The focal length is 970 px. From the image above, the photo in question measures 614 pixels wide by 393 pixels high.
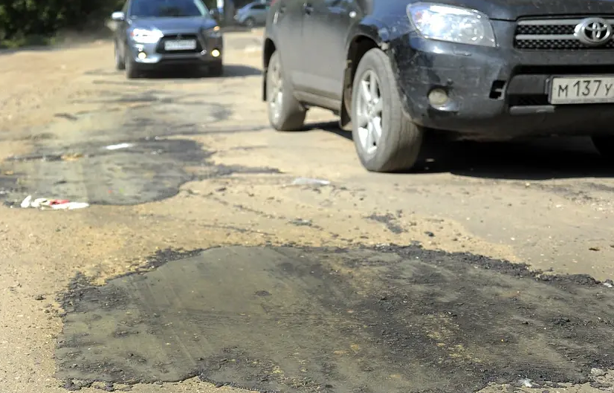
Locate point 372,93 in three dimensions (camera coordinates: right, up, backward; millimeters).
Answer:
(466, 727, -6825)

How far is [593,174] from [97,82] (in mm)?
11569

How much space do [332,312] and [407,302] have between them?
0.32 metres

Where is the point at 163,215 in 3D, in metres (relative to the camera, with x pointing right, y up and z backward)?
(-0.83, -0.11, -5.63)

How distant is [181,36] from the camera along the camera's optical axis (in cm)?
1703

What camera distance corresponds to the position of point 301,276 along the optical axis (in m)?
4.31

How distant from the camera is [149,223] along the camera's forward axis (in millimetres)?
5424

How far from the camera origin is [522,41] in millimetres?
5948

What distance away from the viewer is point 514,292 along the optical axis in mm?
4015

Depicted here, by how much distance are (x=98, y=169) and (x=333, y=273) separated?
3521 mm

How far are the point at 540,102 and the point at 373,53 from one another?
1314mm

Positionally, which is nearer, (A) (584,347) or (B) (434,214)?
(A) (584,347)

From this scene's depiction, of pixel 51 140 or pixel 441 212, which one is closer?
pixel 441 212

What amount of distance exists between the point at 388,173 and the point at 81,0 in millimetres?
36811

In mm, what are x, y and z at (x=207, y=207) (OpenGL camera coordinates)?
(-599, -66, -5811)

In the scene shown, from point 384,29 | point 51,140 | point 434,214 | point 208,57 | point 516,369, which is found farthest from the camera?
point 208,57

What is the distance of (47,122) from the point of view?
10699 millimetres

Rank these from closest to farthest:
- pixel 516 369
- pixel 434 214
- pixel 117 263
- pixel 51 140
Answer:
pixel 516 369 < pixel 117 263 < pixel 434 214 < pixel 51 140

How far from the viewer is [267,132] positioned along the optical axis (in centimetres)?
930

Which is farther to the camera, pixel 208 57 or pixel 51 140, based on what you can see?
pixel 208 57

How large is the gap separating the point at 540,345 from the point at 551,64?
296cm

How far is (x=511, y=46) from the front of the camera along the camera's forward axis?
592 cm

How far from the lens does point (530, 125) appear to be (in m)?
6.08
